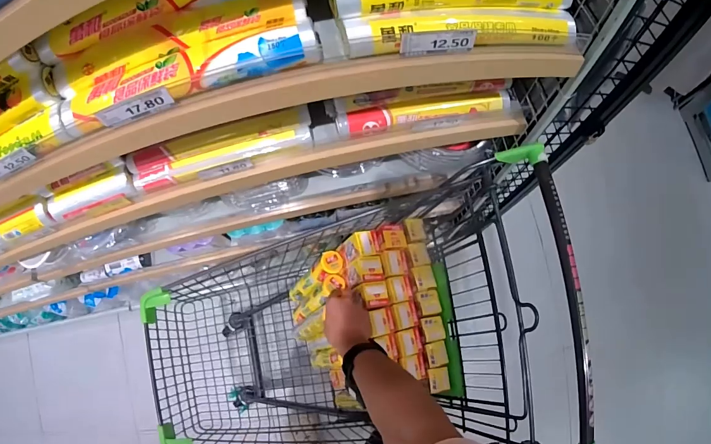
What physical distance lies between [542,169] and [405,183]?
337 mm

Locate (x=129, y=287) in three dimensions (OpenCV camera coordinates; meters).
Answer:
(-0.786, 0.217, 1.195)

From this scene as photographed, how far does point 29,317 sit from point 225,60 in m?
1.51

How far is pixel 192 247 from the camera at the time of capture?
0.96 m

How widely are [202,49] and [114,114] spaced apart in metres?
0.12

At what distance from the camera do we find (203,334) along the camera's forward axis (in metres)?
0.95

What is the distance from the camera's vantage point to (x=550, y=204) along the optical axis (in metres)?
0.59

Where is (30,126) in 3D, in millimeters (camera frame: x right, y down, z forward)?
(-390, -140, 353)

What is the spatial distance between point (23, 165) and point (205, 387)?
757 millimetres

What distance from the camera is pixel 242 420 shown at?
0.90 meters

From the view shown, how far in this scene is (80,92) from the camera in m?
0.36

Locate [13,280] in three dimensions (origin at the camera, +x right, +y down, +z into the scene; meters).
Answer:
(-0.963, 0.133, 0.791)

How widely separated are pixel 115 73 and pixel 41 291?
3.293ft

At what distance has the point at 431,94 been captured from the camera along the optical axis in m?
0.61

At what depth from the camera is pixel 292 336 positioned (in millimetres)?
980

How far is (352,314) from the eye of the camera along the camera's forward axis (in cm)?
66.7

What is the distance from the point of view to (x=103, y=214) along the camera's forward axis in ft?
2.01
